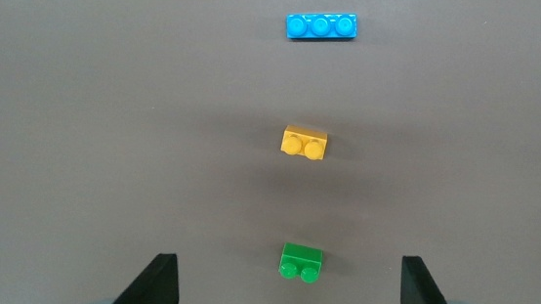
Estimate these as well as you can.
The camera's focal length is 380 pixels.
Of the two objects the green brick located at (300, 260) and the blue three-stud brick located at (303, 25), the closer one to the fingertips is the blue three-stud brick.
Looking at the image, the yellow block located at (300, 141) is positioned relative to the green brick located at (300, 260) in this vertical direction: up.
